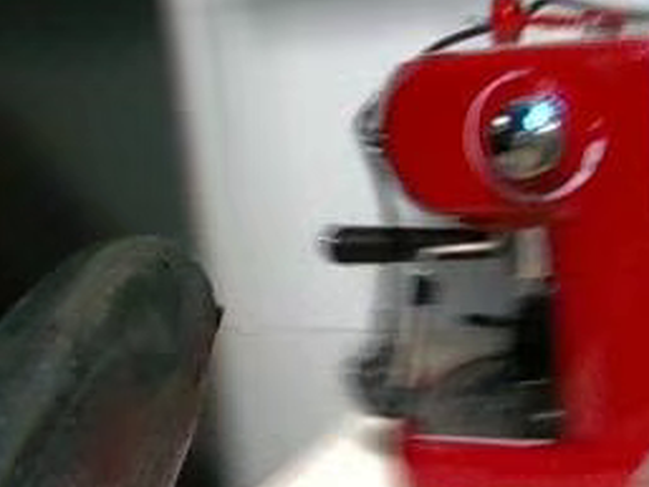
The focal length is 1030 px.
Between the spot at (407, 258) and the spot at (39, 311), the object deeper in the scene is the spot at (407, 258).
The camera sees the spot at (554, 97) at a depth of 519 mm.
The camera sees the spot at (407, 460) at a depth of 617 mm.
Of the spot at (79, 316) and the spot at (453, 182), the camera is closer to the spot at (79, 316).
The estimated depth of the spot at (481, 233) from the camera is 638 mm.
